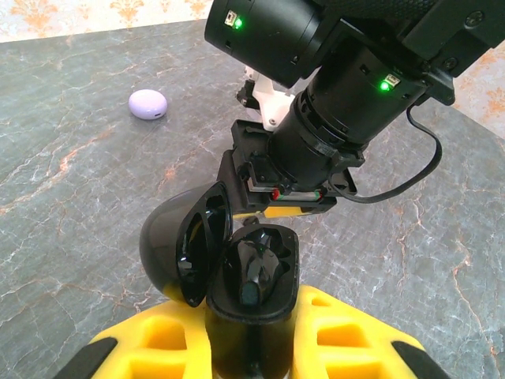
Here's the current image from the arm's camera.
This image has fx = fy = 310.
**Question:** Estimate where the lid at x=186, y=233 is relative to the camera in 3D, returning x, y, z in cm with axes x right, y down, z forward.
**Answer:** (-1.4, 1.0, 7.0)

